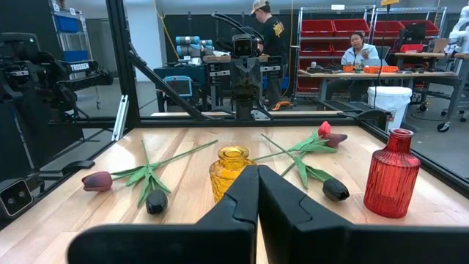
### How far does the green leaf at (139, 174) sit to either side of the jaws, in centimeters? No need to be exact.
About 20 cm to the left.

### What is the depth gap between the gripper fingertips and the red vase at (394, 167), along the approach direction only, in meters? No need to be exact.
I'd say 0.19 m.

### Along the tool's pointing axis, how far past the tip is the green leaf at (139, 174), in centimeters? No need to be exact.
31 cm forward.

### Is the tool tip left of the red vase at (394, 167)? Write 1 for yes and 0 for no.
1

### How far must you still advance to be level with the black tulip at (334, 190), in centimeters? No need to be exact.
Approximately 22 cm.

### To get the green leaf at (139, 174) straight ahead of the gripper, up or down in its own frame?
In the end effector's frame, pointing straight at the green leaf at (139, 174) requires the gripper to move down.

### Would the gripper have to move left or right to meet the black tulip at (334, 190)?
Right for the black tulip at (334, 190).

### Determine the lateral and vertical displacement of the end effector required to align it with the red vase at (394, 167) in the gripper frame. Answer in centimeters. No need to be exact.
Aligning the claw with the red vase at (394, 167) in the end effector's frame takes 21 cm to the right and 10 cm down.

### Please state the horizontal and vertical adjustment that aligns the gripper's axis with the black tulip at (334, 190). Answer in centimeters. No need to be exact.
It's 15 cm to the right and 16 cm down in the gripper's frame.

